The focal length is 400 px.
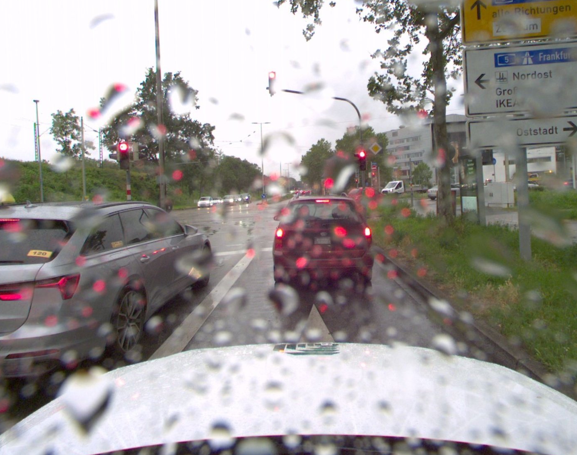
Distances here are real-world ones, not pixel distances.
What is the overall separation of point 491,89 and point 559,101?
1.10 meters

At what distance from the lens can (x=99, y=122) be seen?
6383cm

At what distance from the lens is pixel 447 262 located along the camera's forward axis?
7013mm

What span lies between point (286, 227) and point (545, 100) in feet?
15.7

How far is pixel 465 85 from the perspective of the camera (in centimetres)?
655

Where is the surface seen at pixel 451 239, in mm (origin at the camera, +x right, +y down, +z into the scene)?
(3552, 236, 8669)

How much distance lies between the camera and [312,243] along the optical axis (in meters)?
6.22

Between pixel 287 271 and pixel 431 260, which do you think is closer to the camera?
pixel 287 271

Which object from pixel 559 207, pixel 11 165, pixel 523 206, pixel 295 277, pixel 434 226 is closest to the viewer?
pixel 295 277

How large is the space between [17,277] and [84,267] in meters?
0.47

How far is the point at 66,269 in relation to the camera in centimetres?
321

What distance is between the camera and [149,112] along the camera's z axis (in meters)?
60.5

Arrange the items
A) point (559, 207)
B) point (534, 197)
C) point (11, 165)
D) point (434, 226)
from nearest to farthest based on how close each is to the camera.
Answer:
point (434, 226), point (559, 207), point (534, 197), point (11, 165)

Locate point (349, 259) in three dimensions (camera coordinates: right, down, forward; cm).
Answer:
(95, 47, 619)

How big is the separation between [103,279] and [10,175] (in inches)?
1705

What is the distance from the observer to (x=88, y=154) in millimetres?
47389

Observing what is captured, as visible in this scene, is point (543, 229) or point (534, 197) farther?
point (534, 197)

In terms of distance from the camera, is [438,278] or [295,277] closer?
[295,277]

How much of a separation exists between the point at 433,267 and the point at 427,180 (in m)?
1.53

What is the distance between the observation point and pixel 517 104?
6.43 meters

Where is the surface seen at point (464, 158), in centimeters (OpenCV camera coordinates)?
(308, -120, 681)

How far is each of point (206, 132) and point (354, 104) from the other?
177ft

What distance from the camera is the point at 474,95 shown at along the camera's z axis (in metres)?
6.53
